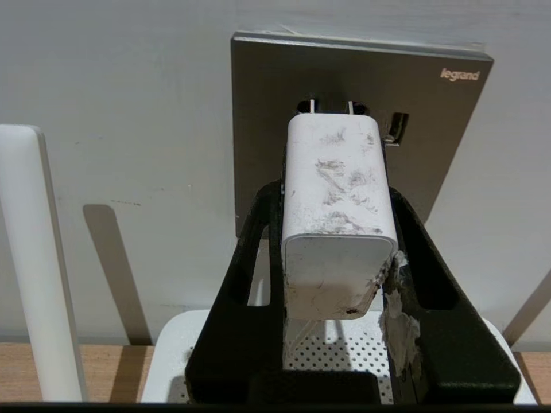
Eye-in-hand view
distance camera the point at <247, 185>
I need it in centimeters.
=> 15.5 centimeters
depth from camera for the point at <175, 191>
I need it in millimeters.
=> 170 millimeters
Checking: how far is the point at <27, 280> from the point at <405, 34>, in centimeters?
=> 15.0 centimeters
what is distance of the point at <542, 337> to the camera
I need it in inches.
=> 9.8 inches
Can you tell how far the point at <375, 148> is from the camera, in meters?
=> 0.099 meters
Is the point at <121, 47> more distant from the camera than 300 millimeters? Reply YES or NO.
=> NO
